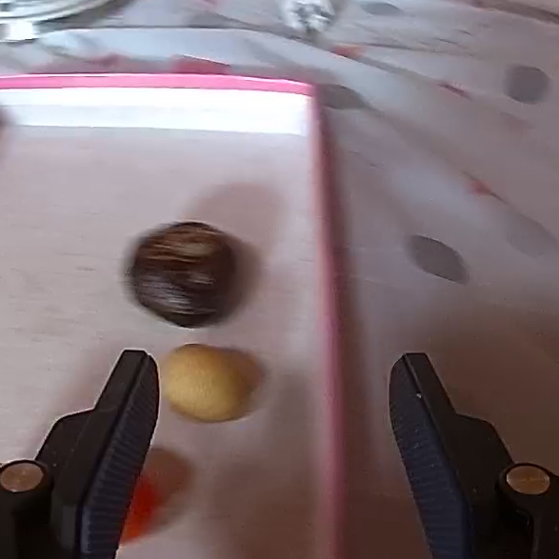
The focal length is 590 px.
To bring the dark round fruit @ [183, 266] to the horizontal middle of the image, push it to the right.
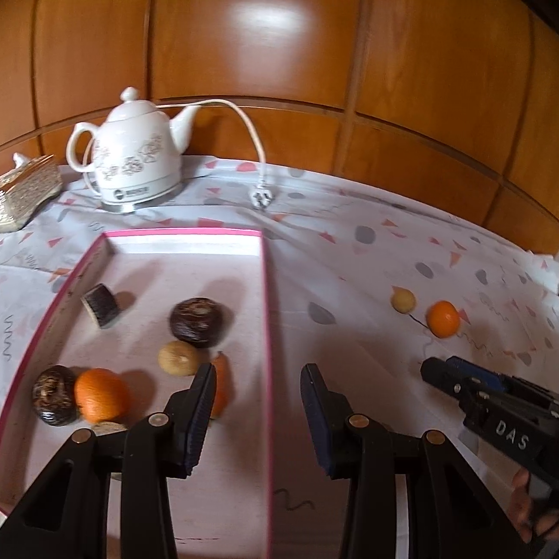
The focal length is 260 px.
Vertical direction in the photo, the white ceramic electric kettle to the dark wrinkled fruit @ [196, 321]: down.
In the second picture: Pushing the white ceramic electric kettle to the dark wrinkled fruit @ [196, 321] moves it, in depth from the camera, closer
